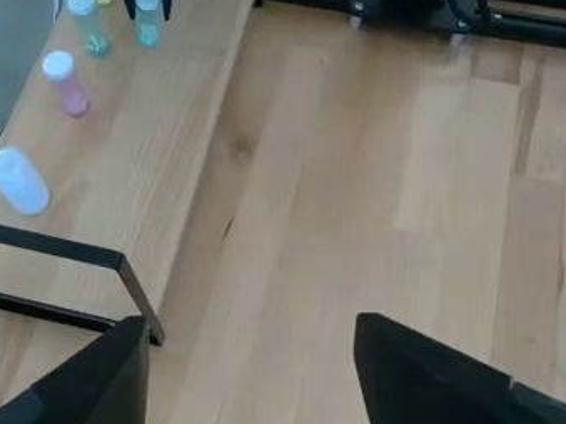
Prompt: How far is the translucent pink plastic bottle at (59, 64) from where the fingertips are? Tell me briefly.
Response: 41.4 centimeters.

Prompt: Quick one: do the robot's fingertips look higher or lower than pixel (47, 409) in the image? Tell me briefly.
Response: In the image, the robot's fingertips appear higher than pixel (47, 409).

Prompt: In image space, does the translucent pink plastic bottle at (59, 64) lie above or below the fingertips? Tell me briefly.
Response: The translucent pink plastic bottle at (59, 64) appears above the fingertips in the picture.

